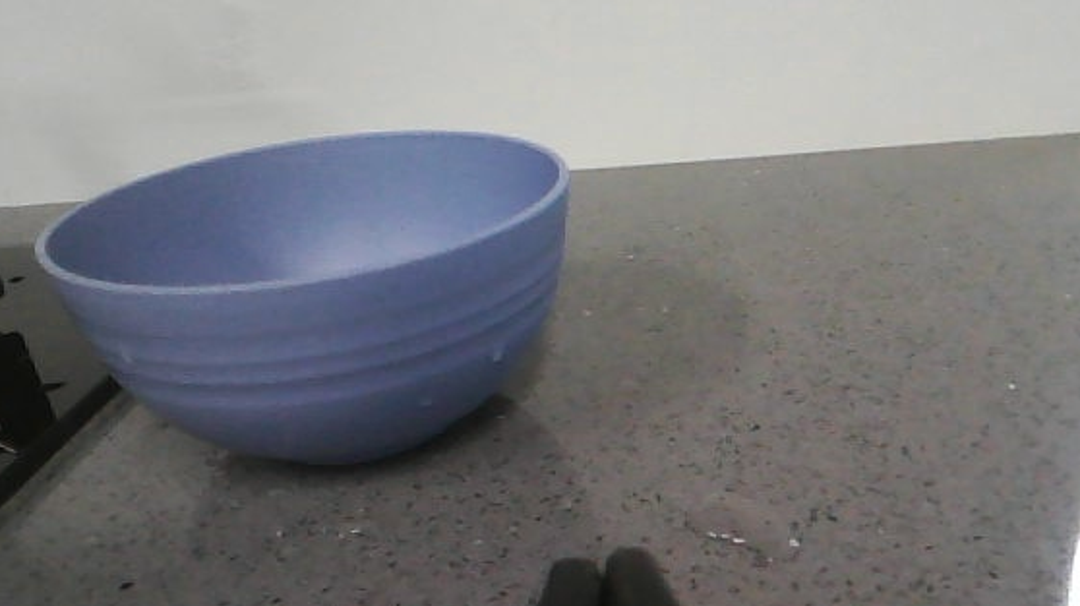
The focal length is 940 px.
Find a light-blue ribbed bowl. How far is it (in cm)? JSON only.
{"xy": [322, 293], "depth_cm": 21.8}
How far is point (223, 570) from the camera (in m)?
0.244
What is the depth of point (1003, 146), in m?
0.525
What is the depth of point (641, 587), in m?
0.102
